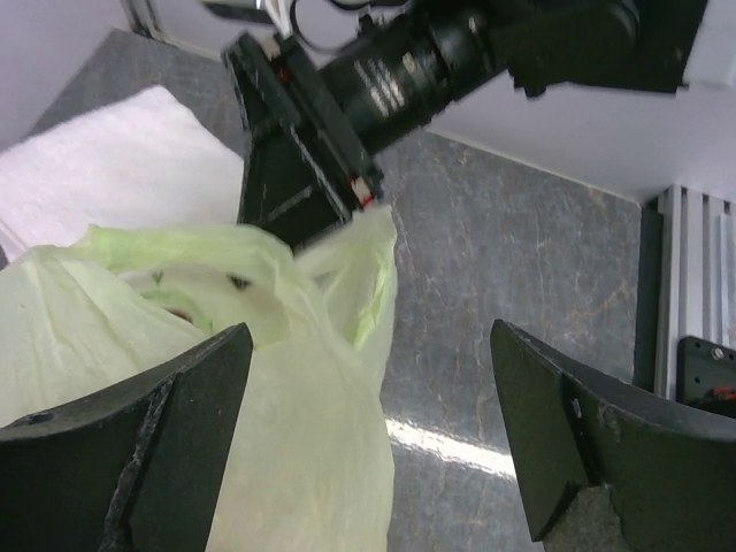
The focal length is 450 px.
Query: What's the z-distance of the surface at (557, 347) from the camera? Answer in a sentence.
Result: Along the camera's viewing axis, the surface at (557, 347) is 475 millimeters out.
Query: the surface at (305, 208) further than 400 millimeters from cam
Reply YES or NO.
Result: NO
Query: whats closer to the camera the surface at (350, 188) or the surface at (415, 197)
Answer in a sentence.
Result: Of the surface at (350, 188) and the surface at (415, 197), the camera is closer to the surface at (350, 188).
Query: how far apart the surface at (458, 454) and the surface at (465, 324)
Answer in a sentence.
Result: Measured point to point, the surface at (458, 454) and the surface at (465, 324) are 128 millimeters apart.
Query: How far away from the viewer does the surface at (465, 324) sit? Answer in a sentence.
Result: The camera is separated from the surface at (465, 324) by 471 millimeters.
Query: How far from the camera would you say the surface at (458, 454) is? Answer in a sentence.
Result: From the viewpoint of this photo, the surface at (458, 454) is 420 millimeters away.
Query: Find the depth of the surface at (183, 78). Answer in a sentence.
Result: The surface at (183, 78) has a depth from the camera of 541 millimeters.
